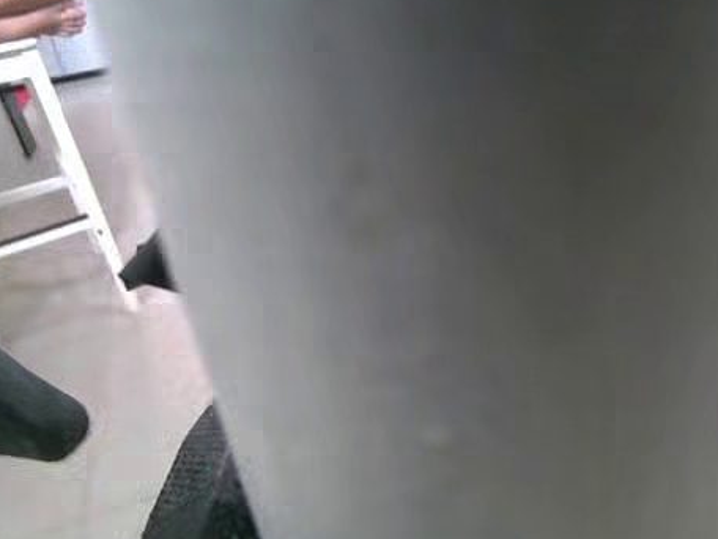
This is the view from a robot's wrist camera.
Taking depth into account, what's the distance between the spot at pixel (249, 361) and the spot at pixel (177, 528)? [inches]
0.7 inches or so.

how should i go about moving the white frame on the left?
wait until the person is clear of it, then hold it by its sturdy bars and move it slowly.

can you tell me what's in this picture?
a big blurry grey surface fills most of the view, with a white frame, some dark objects on a pale floor and part of a person's bare skin along the left side.

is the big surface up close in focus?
no, it's quite blurry with hardly any detail showing.

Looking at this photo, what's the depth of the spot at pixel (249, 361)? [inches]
I'd say 2.6 inches.

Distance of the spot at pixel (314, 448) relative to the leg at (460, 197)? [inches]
About 1.2 inches apart.

